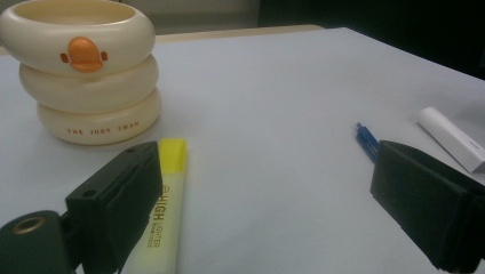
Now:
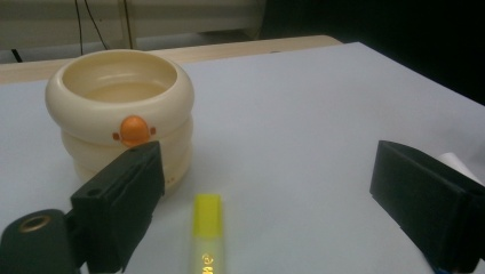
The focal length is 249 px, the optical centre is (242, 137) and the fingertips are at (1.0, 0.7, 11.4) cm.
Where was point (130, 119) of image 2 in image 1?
[79, 40]
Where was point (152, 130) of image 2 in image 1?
[103, 56]
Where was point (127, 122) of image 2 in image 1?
[75, 43]
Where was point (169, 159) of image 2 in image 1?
[131, 99]
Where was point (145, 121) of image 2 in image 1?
[95, 44]
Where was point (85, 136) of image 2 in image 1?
[34, 61]
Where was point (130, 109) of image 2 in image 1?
[79, 30]
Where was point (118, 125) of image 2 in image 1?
[65, 45]
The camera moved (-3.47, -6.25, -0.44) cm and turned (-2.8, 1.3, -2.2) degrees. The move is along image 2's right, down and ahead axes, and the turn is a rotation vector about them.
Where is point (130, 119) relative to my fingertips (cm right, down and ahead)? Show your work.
Match in image 1: (79, 40)
Lens distortion: small
Corrected for the turn = (79, 40) rotated by (2.8, -1.3, 2.2) degrees = (71, 17)
Shift in y = 17 - 119 = -102 px
Pixels from centre = 17 - 137 = -120 px
Depth = (focal length * move down - pixels from centre * move ahead) / shift = (249 * (-6.25) - (-120) * (-0.44)) / (-102) = (-1556.25 - 52.8) / (-102) = -1609.05 / (-102) = 15.8 cm
Right of the camera = (x - centre x) * depth / focal length = (130 - 242) * 15.8 / 249 = -7.1 cm
Down from the camera = (y - centre y) * depth / focal length = (119 - 137) * 15.8 / 249 = -1.1 cm
Offset = (right, down, depth) - fingertips = (-7.1, -1.1, 15.8) - (1.0, 0.7, 11.4) = (-8.1, -1.8, 4.4) cm
Between the fingers? no
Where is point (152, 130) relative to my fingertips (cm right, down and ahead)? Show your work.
Match in image 1: (103, 56)
Lens distortion: small
Corrected for the turn = (103, 56) rotated by (2.8, -1.3, 2.2) degrees = (96, 36)
Shift in y = 36 - 130 = -94 px
Pixels from centre = 36 - 137 = -101 px
Depth = (focal length * move down - pixels from centre * move ahead) / shift = (249 * (-6.25) - (-101) * (-0.44)) / (-94) = (-1556.25 - 44.44) / (-94) = -1600.69 / (-94) = 17.0 cm
Right of the camera = (x - centre x) * depth / focal length = (152 - 242) * 17.0 / 249 = -6.1 cm
Down from the camera = (y - centre y) * depth / focal length = (130 - 137) * 17.0 / 249 = -0.5 cm
Offset = (right, down, depth) - fingertips = (-6.1, -0.5, 17.0) - (1.0, 0.7, 11.4) = (-7.1, -1.2, 5.6) cm
Between the fingers? no
